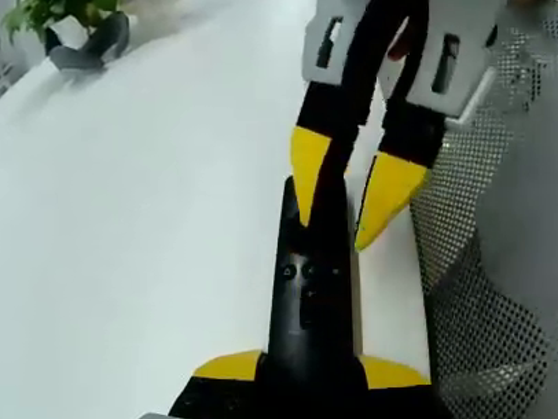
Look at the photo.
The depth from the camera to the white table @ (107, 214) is 20.2 centimeters.
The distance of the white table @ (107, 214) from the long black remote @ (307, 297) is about 16.7 centimeters.
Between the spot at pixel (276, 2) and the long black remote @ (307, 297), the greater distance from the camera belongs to the spot at pixel (276, 2).
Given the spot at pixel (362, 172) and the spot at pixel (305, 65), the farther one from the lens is the spot at pixel (362, 172).
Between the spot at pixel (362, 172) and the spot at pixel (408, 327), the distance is 11.0 centimeters.
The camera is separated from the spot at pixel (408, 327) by 13.5 centimeters.
